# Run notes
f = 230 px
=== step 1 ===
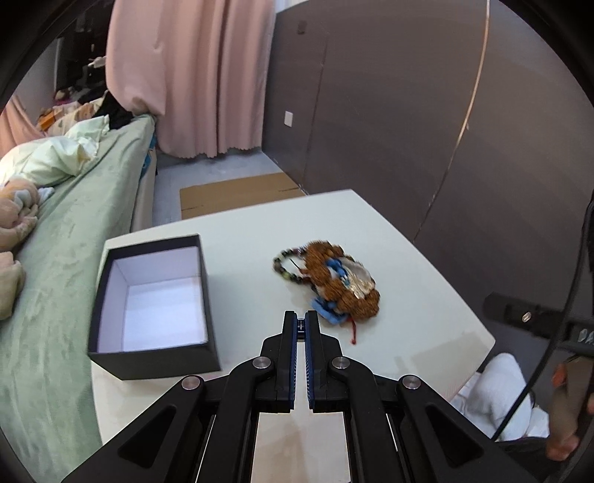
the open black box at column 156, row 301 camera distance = 0.21 meters.
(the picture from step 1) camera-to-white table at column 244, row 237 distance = 0.30 meters.
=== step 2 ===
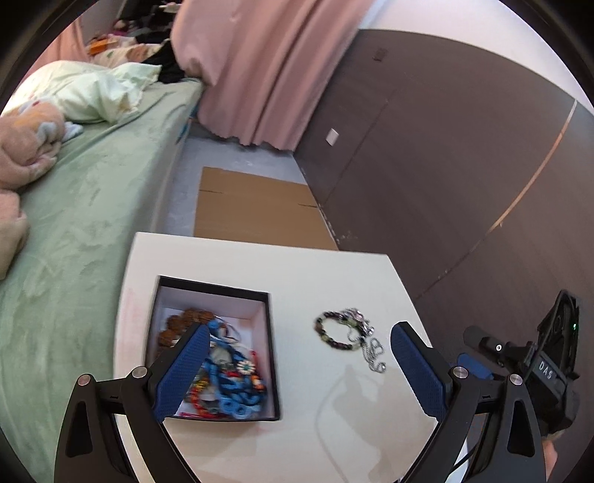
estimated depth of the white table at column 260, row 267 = 0.30 meters.
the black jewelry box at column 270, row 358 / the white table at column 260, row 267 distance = 0.15 meters.
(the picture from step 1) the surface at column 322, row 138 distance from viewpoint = 0.99 meters.
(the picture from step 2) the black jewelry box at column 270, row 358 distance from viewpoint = 0.17 meters.
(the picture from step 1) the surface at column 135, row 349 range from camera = 0.17 meters.
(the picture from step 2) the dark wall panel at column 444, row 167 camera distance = 0.63 meters.
